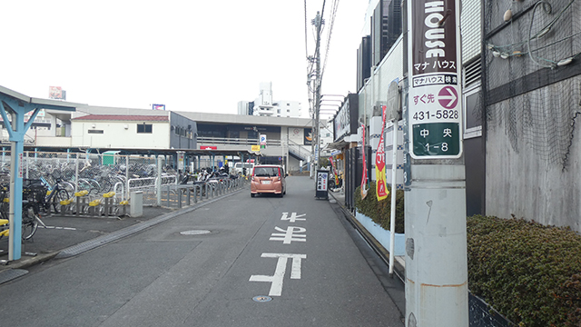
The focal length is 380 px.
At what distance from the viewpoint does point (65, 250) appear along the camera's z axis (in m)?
7.56

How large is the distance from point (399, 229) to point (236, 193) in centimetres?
1700

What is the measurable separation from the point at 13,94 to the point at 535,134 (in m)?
7.79

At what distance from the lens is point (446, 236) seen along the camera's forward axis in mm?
2516

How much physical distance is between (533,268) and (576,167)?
1.80 m

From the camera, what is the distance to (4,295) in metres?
5.00

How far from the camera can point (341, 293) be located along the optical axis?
17.1ft

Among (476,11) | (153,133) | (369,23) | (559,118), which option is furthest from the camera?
(153,133)

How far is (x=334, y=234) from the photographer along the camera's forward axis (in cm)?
975

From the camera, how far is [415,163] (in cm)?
261

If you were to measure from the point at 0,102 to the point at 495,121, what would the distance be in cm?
783

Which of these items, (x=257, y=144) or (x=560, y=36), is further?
(x=257, y=144)

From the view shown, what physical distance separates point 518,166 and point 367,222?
17.4 feet

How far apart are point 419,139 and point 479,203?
4.67 meters

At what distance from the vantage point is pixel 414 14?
2.74 m

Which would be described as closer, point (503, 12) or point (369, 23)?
point (503, 12)

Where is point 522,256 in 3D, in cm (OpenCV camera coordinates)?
(195, 78, 318)

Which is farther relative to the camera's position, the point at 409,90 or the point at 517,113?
the point at 517,113

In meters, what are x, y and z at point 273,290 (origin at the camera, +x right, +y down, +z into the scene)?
(-0.24, 1.78, 5.29)

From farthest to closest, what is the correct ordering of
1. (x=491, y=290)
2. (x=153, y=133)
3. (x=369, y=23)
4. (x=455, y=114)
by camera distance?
1. (x=153, y=133)
2. (x=369, y=23)
3. (x=491, y=290)
4. (x=455, y=114)

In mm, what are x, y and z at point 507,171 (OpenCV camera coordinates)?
(3148, 112, 5457)

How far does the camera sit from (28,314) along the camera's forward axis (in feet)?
14.3

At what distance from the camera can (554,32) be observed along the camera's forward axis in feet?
14.8
